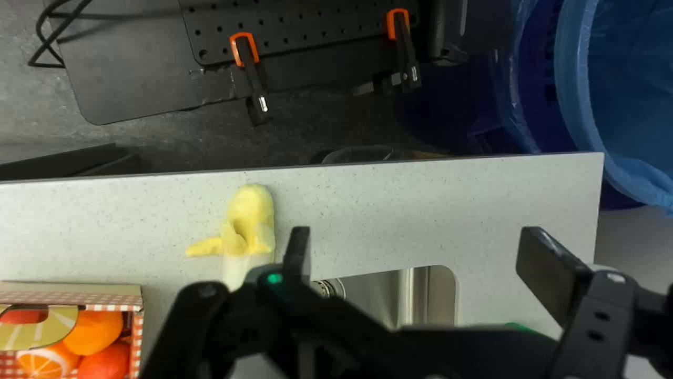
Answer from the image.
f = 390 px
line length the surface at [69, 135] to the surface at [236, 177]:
3.5 feet
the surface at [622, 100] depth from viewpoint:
2.7 feet
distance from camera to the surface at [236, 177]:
1.5 feet
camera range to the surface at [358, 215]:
1.7 feet
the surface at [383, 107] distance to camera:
4.7 feet
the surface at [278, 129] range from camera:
4.5 feet
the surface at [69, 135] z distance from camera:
4.0 feet
